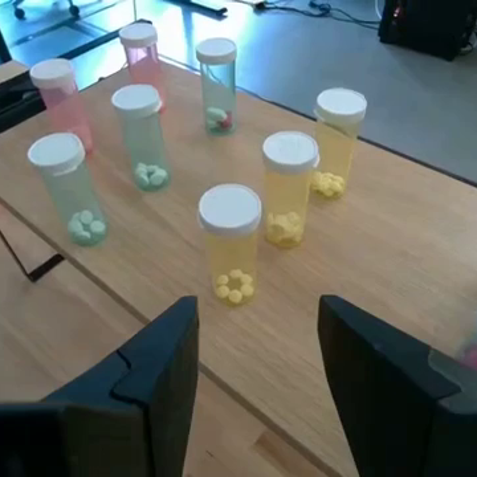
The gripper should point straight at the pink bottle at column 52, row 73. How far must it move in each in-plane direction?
Just 11.8 centimeters left and 5.9 centimeters up.
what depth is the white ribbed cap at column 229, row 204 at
I'd estimate 18.1 centimeters.
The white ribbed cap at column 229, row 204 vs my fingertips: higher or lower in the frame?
The white ribbed cap at column 229, row 204 is higher in the frame.
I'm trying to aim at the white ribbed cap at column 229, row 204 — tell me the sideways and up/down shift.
Move the gripper 0.8 centimeters left and 0.6 centimeters up.
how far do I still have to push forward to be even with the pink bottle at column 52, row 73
About 18.8 centimeters along the axis.
